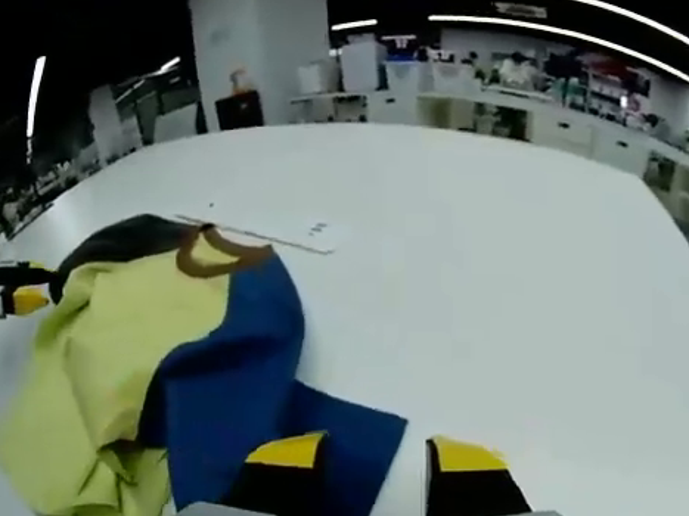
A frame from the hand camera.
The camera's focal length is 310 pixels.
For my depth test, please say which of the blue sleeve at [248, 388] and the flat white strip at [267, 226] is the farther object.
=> the flat white strip
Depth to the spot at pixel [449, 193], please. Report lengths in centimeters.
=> 37.7 cm
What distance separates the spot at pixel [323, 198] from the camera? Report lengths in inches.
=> 15.6 in
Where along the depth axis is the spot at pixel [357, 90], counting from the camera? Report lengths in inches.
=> 84.1 in
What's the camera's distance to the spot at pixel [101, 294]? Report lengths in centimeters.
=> 27.0 cm
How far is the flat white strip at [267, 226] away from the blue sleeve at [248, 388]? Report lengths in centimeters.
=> 22.5 cm
